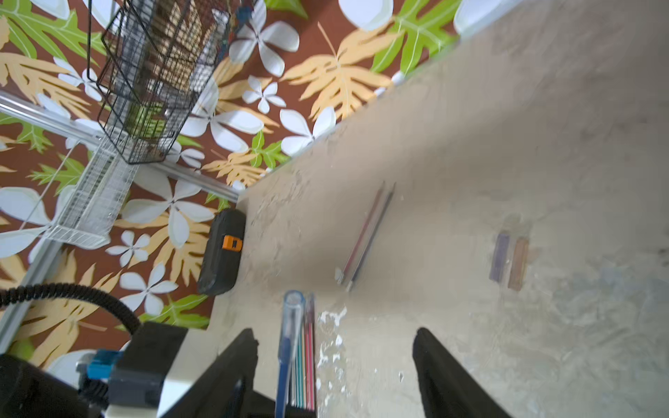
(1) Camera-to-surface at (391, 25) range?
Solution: 16.0 inches
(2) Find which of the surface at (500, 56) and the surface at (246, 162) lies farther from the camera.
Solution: The surface at (246, 162)
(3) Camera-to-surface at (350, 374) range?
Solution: 13.4 inches
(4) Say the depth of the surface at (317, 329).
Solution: 16.2 inches
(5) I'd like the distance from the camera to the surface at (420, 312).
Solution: 11.7 inches
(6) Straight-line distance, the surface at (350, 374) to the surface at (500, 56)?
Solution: 18.6 inches
